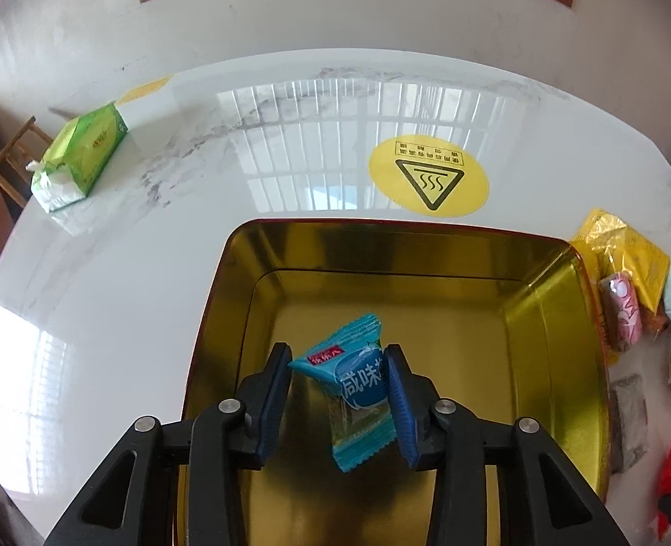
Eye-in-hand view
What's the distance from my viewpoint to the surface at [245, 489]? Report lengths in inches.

around 4.3 inches

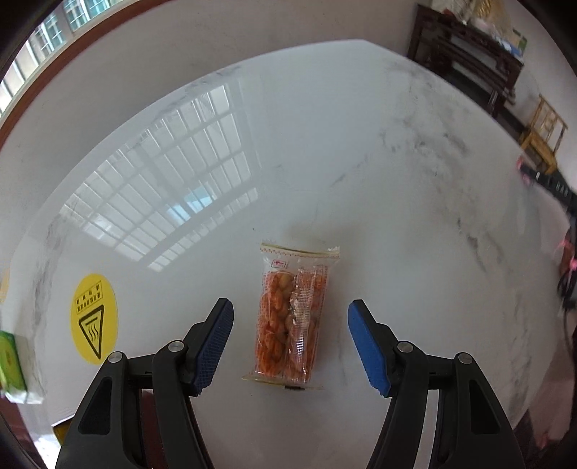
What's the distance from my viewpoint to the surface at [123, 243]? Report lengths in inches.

around 7.5 inches

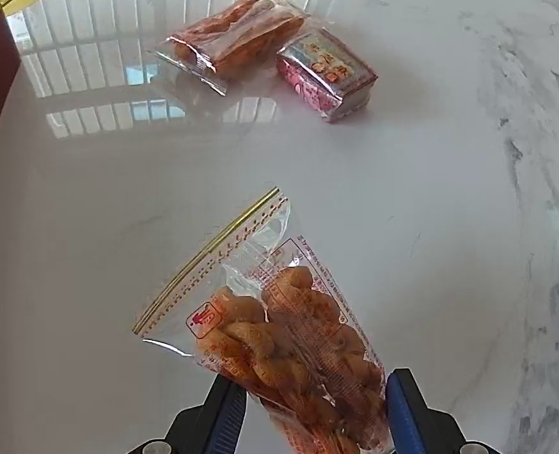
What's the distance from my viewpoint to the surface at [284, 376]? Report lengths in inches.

around 3.8 inches

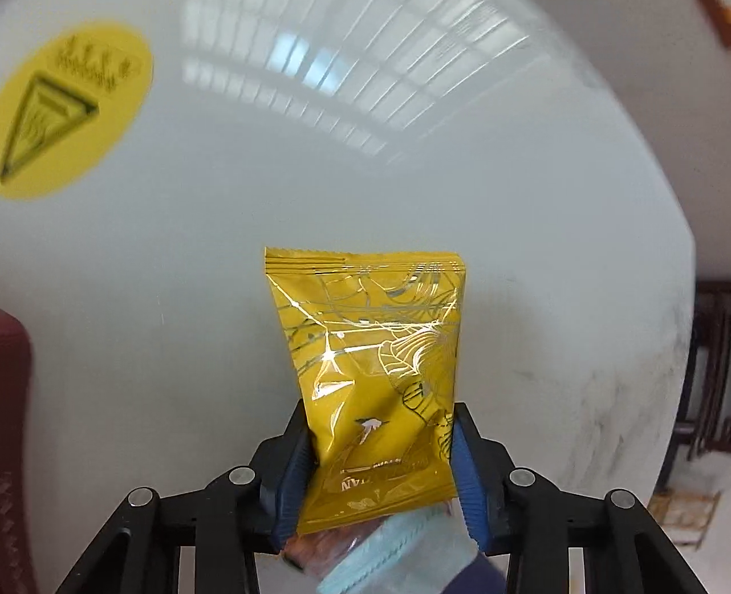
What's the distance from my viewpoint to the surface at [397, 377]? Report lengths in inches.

around 3.8 inches

